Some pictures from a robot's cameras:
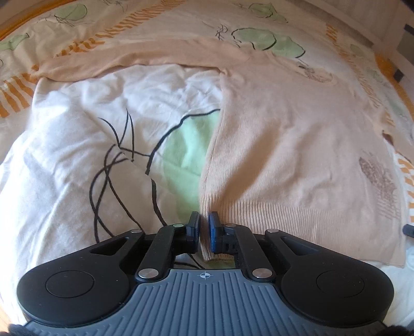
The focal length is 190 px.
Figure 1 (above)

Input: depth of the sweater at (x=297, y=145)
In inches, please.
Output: I'd estimate 9.0 inches.
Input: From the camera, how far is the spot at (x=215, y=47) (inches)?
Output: Its depth is about 13.7 inches.
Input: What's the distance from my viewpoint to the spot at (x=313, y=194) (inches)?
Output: Around 7.6 inches.
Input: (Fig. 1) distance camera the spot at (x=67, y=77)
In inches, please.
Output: 9.7 inches, roughly.
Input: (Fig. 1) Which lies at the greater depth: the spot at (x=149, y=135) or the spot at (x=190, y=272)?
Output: The spot at (x=149, y=135) lies farther out.
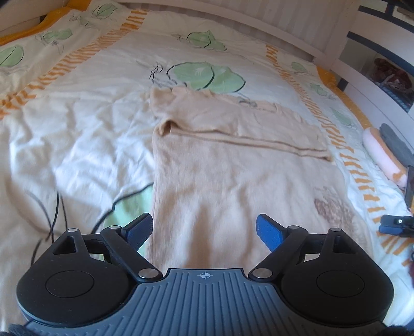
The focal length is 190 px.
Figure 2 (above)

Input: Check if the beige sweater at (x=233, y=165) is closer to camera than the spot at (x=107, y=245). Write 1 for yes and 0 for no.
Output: 0
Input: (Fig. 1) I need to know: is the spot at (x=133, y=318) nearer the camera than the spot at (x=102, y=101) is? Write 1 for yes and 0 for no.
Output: 1
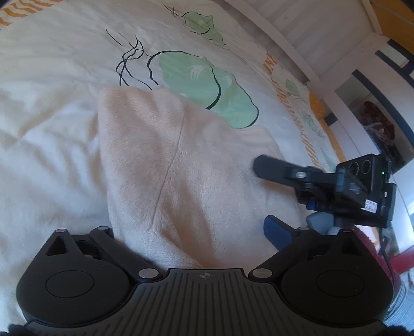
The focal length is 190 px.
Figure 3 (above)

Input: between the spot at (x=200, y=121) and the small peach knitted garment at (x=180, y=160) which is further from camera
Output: It would be the spot at (x=200, y=121).
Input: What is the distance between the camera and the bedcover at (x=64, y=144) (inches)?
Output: Somewhere near 4.4 inches.
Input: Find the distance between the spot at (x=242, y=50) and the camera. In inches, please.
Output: Looks like 30.9 inches.
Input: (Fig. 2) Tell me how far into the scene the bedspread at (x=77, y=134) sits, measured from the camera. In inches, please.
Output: Roughly 9.4 inches.
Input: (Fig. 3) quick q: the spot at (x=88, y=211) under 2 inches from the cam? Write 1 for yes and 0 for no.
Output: 0
